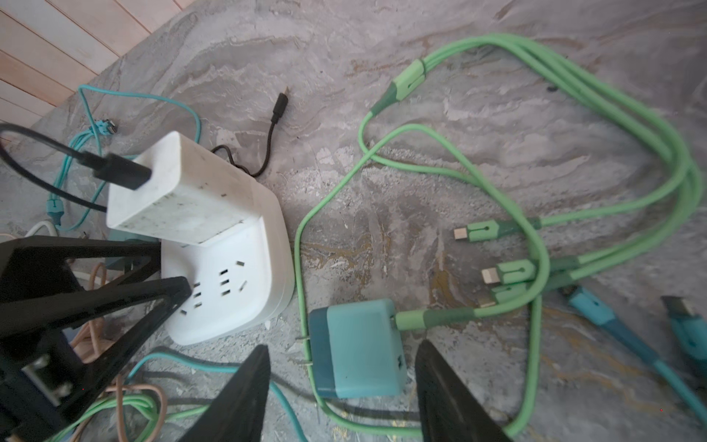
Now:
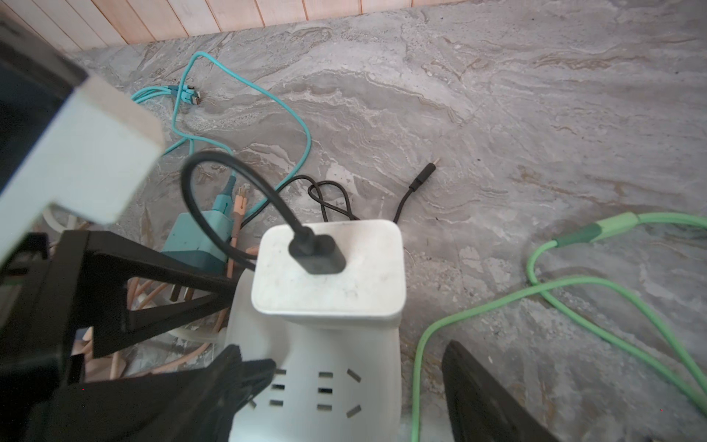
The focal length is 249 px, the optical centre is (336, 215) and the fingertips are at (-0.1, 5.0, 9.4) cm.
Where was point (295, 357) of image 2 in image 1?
[203, 271]
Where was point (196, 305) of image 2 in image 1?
[138, 269]
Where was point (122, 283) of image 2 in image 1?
[60, 265]
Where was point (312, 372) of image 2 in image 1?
[215, 275]
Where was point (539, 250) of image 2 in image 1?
[362, 125]
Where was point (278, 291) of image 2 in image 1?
[120, 210]
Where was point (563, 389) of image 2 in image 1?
[395, 223]
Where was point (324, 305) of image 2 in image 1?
[141, 203]
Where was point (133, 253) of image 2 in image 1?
[58, 242]
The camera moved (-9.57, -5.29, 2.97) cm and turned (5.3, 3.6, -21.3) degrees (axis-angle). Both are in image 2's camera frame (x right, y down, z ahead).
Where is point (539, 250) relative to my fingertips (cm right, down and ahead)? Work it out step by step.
In image 1: (362, 125)
Lens distortion: small
Without the rotation = (362, 125) rotated by (-5.3, -3.6, 21.3) degrees = (372, 162)
Shift in x = 372 - 539 = -167 px
Pixels from centre = 372 - 336 = 36 px
Depth = (focal length * move right - pixels from centre * move ahead) / shift = (249 * (-9.57) - 36 * 2.97) / (-167) = (-2382.93 - 106.92) / (-167) = -2489.85 / (-167) = 14.9 cm
Right of the camera ≈ 12.3 cm
Down from the camera ≈ 2.0 cm
From the fingertips = (right, down, depth) - fingertips = (12.3, 2.0, 14.9) - (-0.1, 5.0, 9.4) = (12.4, -3.0, 5.5) cm
If I closed now, would that point be between the fingertips? no
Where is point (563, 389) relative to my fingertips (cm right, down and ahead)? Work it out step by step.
In image 1: (395, 223)
Lens distortion: small
Without the rotation = (395, 223) rotated by (-5.3, -3.6, 21.3) degrees = (368, 264)
Shift in x = 368 - 563 = -195 px
Pixels from centre = 368 - 336 = 32 px
Depth = (focal length * move right - pixels from centre * move ahead) / shift = (249 * (-9.57) - 32 * 2.97) / (-195) = (-2382.93 - 95.04) / (-195) = -2477.97 / (-195) = 12.7 cm
Right of the camera ≈ 11.7 cm
Down from the camera ≈ 8.3 cm
From the fingertips = (right, down, depth) - fingertips = (11.7, 8.3, 12.7) - (-0.1, 5.0, 9.4) = (11.8, 3.3, 3.3) cm
If I closed now, would that point be between the fingertips? no
